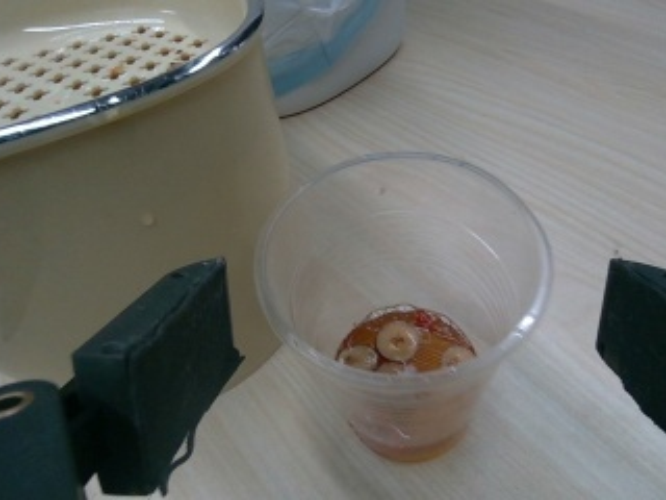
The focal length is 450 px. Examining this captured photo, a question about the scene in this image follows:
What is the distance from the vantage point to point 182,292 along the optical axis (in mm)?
78

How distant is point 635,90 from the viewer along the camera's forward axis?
0.293 metres

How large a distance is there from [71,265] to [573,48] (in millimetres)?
376

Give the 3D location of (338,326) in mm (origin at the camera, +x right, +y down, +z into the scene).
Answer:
(2, 30, 178)

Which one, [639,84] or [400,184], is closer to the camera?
[400,184]

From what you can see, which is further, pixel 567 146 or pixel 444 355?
pixel 567 146

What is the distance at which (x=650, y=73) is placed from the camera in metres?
0.305

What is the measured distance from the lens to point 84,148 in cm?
10.1

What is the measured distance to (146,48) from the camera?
184 mm

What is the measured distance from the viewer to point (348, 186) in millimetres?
132

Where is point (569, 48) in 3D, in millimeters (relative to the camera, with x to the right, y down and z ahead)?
(188, -160, 342)

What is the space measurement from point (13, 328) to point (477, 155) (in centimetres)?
23.8

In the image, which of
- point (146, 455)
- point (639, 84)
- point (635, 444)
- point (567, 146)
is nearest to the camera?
point (146, 455)

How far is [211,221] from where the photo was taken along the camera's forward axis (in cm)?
13.3

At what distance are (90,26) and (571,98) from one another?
28.3 cm

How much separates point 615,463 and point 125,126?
0.604ft

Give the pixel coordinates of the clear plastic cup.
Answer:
[402, 303]

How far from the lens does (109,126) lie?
0.330 ft
